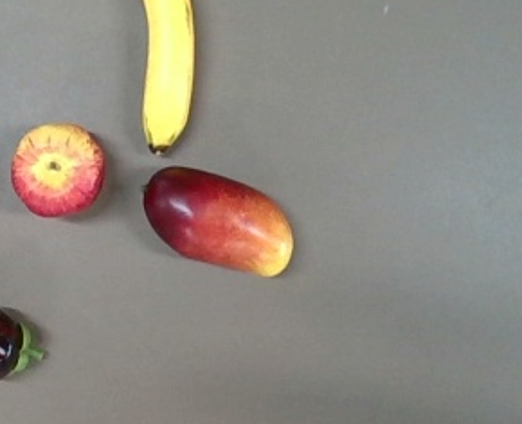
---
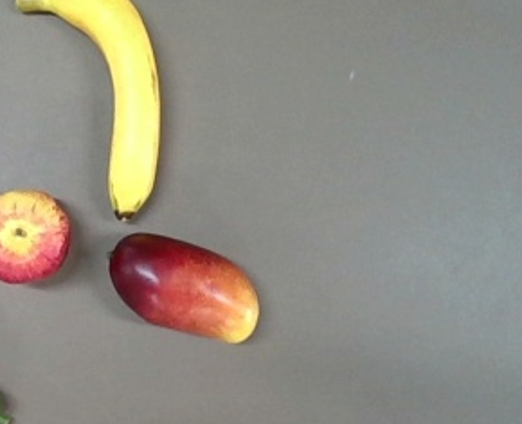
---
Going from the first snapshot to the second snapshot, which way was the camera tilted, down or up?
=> Up.
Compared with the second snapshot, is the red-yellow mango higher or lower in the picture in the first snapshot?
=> Higher.
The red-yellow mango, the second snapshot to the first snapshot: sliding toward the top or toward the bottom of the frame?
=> Toward the top.
